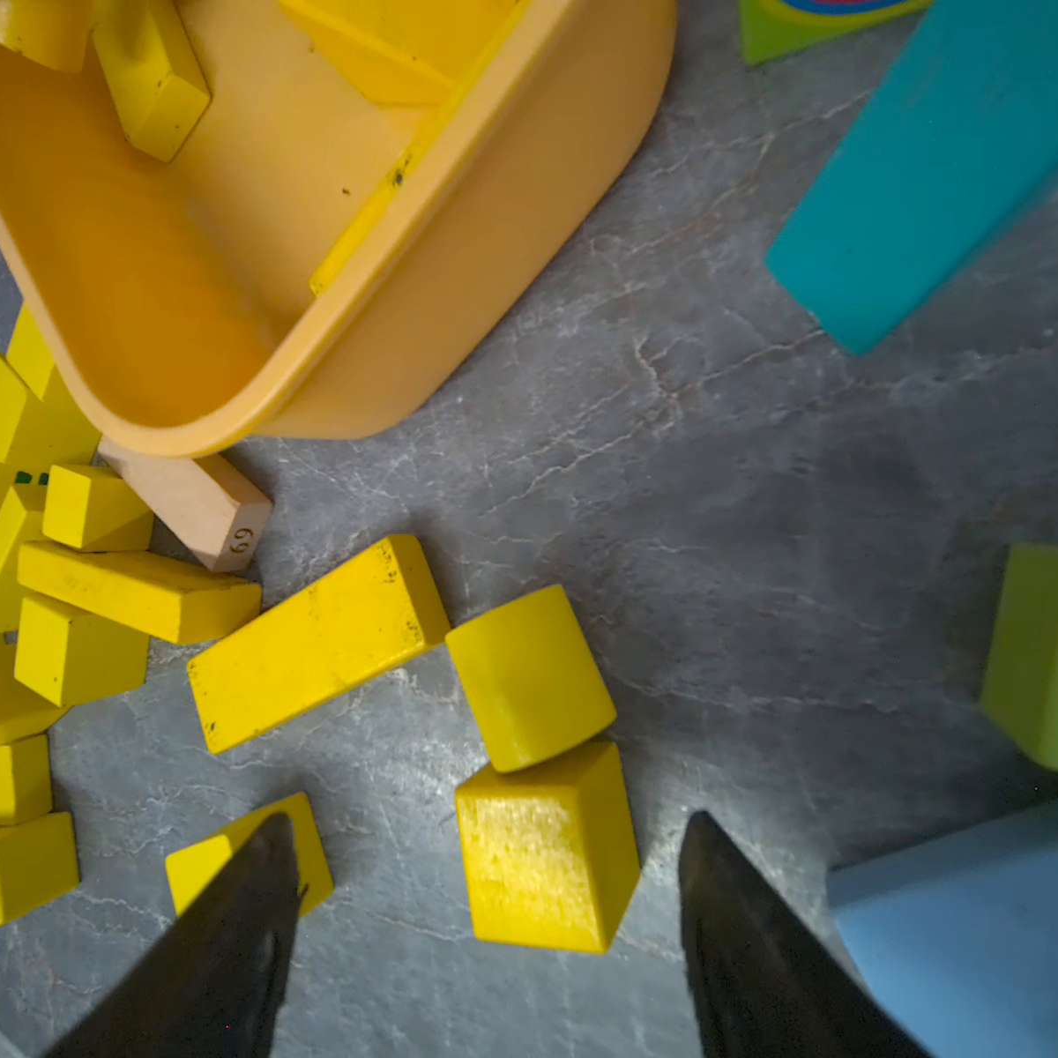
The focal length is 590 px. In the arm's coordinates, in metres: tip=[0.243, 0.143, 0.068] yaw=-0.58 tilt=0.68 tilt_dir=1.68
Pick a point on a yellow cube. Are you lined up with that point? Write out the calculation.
Yellow cube: pixel (546, 847)
Spot straight below the gripper: (546, 791)
Gap right in the image ≈ 0.000 m
Gap up in the image ≈ -0.011 m
Image right, in the arm's axes = (cos(yaw), sin(yaw)) = (cos(-0.58), sin(-0.58)) = (0.836, -0.548)
Image up, in the arm's axes = (-sin(yaw), cos(yaw)) = (0.548, 0.836)
Move = gap right × image right + gap up × image up = 0.000 × (0.836, -0.548) + (-0.011) × (0.548, 0.836) = (-0.006, -0.009) m
Goal = tip + move = (0.243, 0.143) + (-0.006, -0.009) = (0.237, 0.134) m
Distance to move = √((-0.006)² + (-0.009)²) = 0.011 m
Lined up (within 0.02 m)? 0.011 < 0.02, so yes
